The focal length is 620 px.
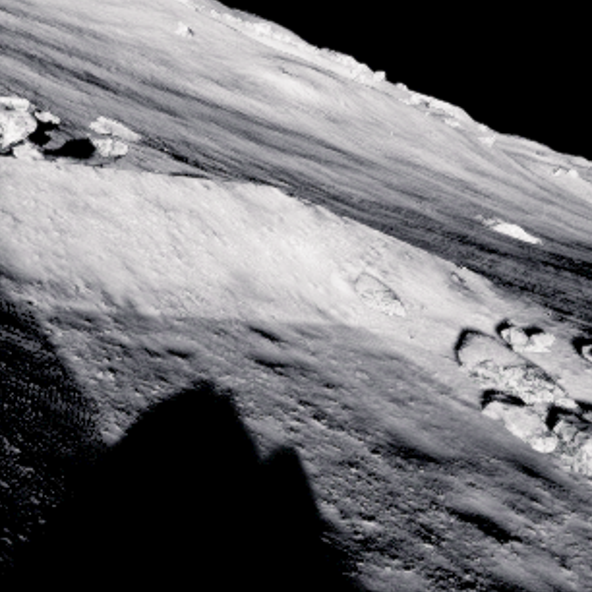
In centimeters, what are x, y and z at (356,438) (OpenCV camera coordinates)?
(68, 170, 757)

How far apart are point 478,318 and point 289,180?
3972 cm

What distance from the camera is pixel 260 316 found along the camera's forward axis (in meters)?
10.2

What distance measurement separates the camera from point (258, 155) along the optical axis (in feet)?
185

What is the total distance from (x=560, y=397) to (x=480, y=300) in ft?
10.4

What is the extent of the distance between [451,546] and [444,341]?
5.81m

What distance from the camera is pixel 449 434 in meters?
8.63

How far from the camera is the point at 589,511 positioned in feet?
26.2

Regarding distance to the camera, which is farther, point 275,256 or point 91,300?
point 275,256

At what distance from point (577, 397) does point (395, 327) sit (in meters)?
3.01

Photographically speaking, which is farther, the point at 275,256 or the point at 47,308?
the point at 275,256

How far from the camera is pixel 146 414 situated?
20.7 feet

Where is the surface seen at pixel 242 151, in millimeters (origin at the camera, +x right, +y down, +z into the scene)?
(-4959, -12728, 55240)

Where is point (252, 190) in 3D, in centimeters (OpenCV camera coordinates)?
(-98, -222, 1319)

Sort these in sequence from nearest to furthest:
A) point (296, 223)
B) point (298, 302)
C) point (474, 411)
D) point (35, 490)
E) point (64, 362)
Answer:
point (35, 490) < point (64, 362) < point (474, 411) < point (298, 302) < point (296, 223)

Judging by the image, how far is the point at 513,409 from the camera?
9.74 meters

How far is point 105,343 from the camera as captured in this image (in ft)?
24.5

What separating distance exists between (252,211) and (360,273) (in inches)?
97.3

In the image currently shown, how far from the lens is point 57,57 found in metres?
65.2

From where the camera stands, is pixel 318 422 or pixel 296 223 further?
pixel 296 223

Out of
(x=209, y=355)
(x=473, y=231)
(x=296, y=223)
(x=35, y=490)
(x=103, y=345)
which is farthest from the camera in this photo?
(x=473, y=231)

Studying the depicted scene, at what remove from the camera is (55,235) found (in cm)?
907

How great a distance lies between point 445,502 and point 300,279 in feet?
18.4
